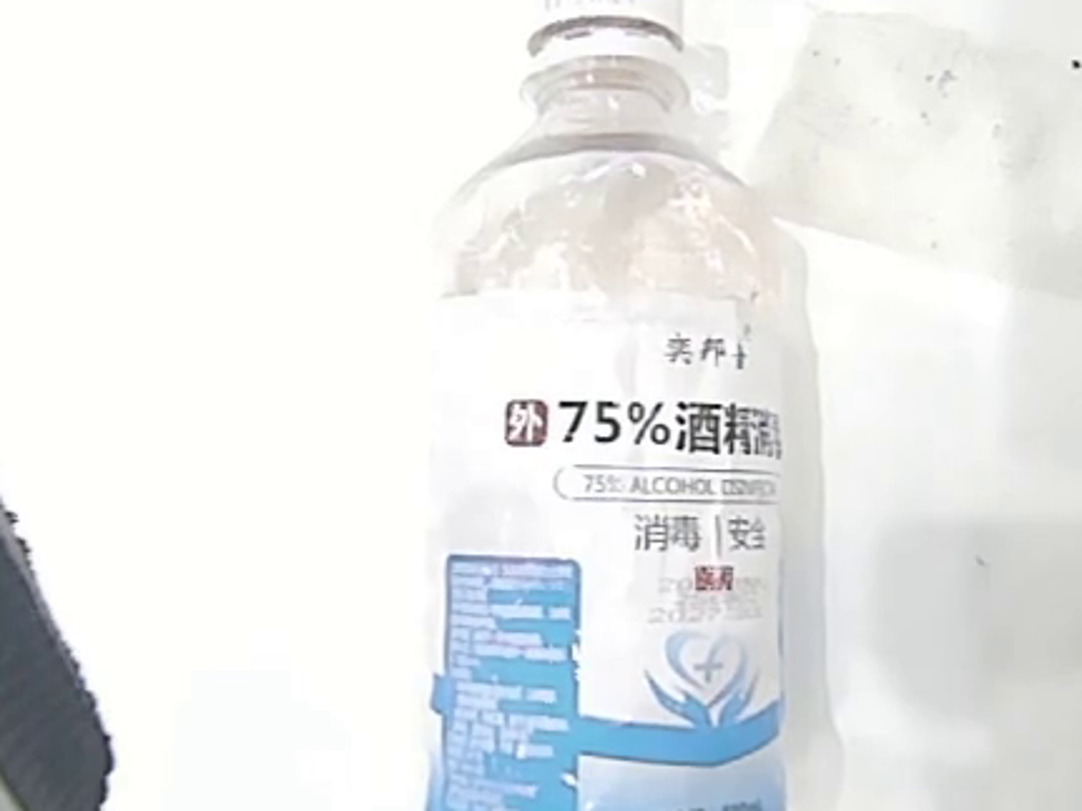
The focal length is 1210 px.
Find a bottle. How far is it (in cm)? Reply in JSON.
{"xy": [606, 807], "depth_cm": 18.4}
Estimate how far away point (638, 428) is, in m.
0.191
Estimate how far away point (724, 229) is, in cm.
20.2
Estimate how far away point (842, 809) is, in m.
0.240
